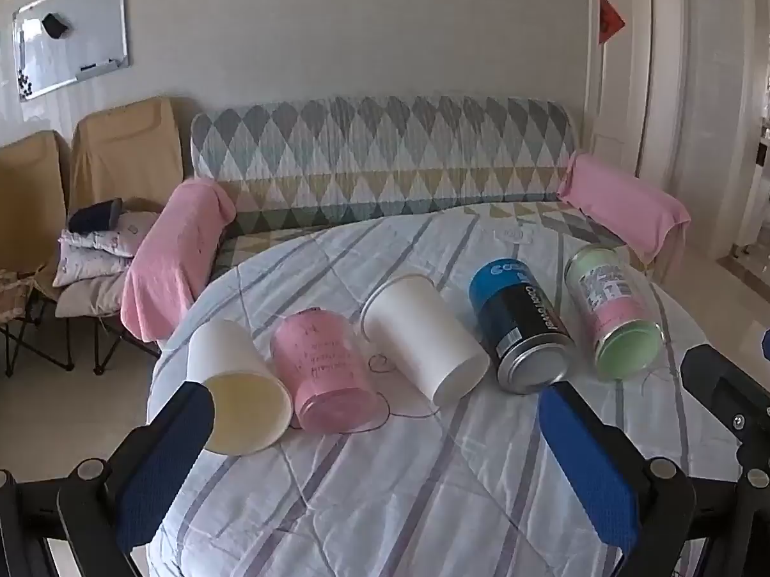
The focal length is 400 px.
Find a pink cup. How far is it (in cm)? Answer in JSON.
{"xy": [329, 372], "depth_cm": 23.7}
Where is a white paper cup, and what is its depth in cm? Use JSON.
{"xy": [238, 384], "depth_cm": 22.3}
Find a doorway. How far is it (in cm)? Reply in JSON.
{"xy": [631, 41], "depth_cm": 186.7}
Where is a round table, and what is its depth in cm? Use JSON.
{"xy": [382, 540], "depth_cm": 18.3}
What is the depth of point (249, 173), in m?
1.265
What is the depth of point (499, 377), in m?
0.271
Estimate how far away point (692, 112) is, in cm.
170.4
